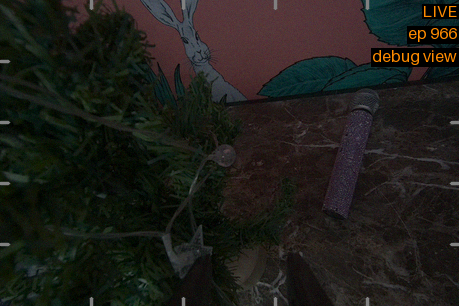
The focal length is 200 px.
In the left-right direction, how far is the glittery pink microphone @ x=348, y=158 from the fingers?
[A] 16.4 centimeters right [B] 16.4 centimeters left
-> A
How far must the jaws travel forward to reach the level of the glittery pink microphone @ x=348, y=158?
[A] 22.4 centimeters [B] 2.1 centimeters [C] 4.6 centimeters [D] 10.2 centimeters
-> A
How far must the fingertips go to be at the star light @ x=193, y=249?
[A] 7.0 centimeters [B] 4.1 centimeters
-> B
